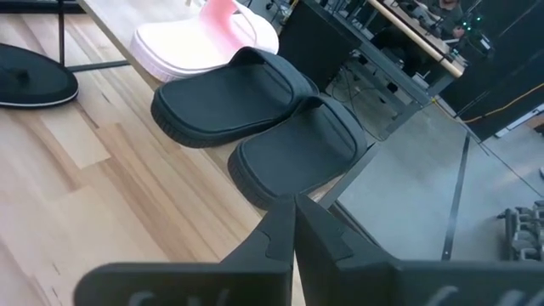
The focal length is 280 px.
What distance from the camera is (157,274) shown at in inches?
1.34

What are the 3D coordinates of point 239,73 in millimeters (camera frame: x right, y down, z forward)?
(-36, -97, 330)

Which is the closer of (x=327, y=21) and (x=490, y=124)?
(x=327, y=21)

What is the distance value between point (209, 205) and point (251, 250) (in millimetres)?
359

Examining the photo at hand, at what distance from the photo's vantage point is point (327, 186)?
0.30 metres

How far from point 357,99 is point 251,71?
2.87m

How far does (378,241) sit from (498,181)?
2.96 metres

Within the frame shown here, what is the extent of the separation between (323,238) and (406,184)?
110.60 inches

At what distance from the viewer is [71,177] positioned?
337mm

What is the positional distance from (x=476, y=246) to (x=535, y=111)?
8.695ft

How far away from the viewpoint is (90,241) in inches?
12.03

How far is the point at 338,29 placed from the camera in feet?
7.37

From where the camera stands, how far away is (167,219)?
1.189 ft

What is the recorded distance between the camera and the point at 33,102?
35.3cm

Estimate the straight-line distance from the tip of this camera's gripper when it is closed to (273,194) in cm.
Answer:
13.1

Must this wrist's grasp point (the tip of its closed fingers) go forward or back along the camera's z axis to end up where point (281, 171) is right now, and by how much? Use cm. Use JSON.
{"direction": "forward", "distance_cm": 15.4}

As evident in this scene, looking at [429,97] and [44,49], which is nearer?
[44,49]

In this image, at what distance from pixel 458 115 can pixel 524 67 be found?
931mm

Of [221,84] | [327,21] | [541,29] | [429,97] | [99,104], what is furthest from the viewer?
[541,29]

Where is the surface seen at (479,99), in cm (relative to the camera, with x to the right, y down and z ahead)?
(303.0, -78.5, 390.6)

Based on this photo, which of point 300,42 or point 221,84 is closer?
point 221,84

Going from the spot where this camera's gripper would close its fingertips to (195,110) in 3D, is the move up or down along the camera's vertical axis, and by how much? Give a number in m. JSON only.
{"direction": "up", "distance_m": 0.059}

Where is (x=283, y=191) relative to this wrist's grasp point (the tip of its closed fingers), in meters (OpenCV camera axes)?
(0.002, 0.015, 0.138)

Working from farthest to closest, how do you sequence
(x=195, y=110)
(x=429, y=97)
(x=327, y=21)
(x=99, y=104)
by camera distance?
(x=429, y=97)
(x=327, y=21)
(x=99, y=104)
(x=195, y=110)

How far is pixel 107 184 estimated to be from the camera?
1.157 ft

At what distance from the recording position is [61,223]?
30.3cm

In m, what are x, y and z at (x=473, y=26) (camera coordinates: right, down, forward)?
(2.058, -1.290, 2.740)
